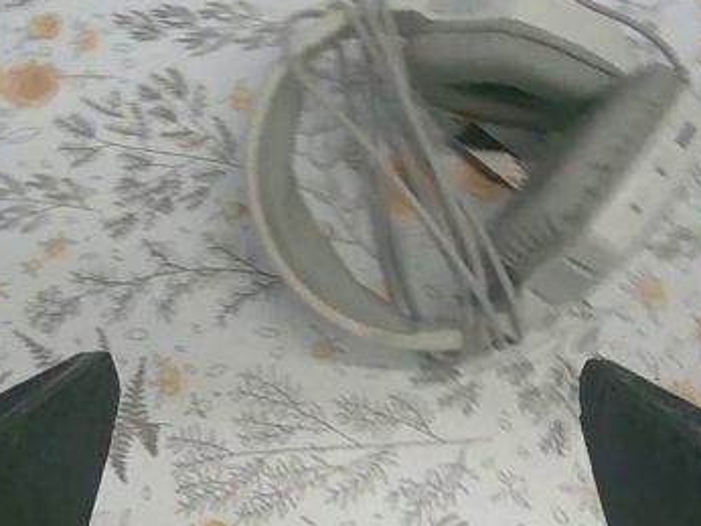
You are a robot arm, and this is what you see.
| distance from camera to the surface at column 483, row 150 | 17 in |
| the headphones at pixel column 602, row 181 camera depth | 13 in |
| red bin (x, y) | no red bin visible |
| distance the surface at column 570, row 197 to the surface at column 552, row 51 | 3 in |
